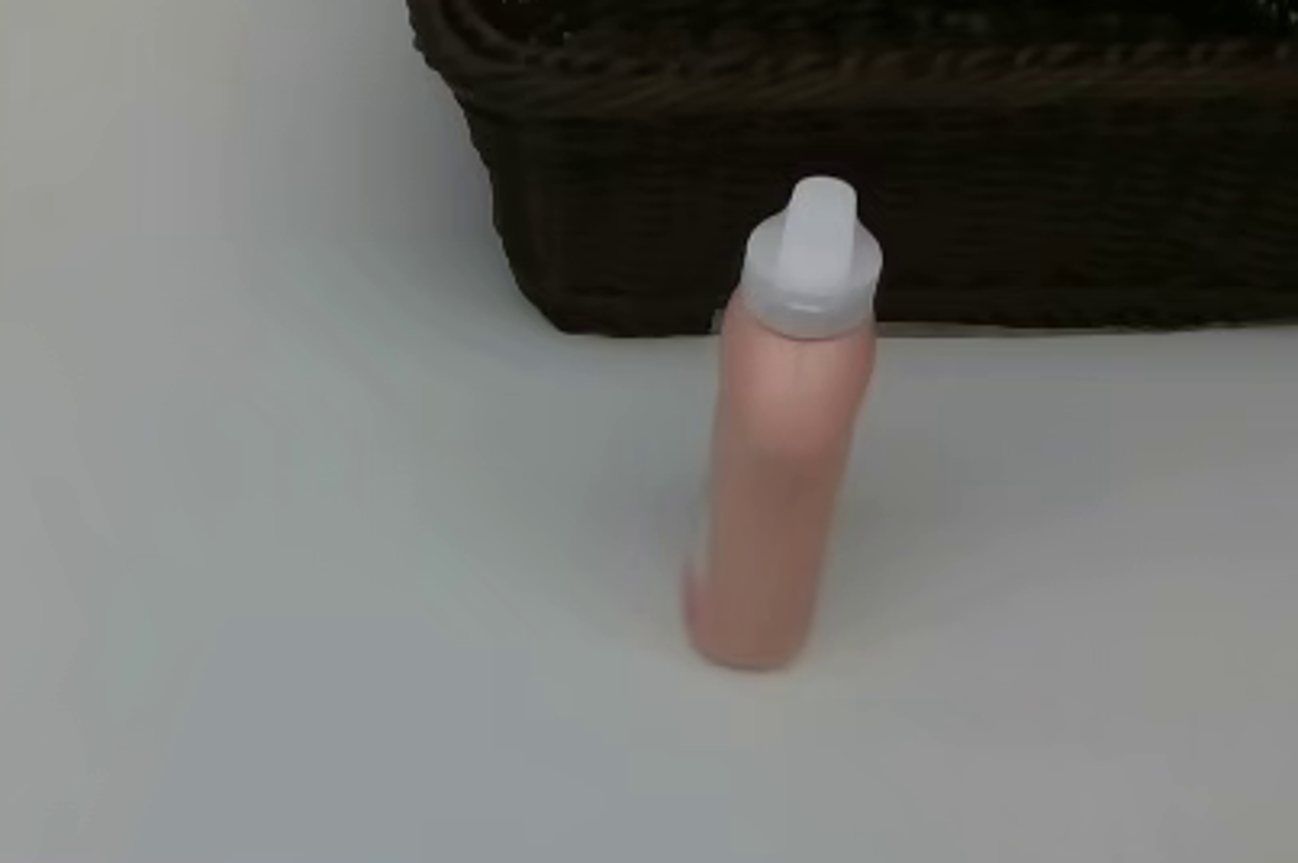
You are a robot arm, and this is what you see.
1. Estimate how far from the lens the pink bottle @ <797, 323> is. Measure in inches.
15.4
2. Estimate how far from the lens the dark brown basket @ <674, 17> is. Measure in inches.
24.5
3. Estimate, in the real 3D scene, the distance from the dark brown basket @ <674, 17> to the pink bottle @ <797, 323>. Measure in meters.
0.264
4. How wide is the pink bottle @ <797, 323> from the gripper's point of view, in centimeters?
2.8
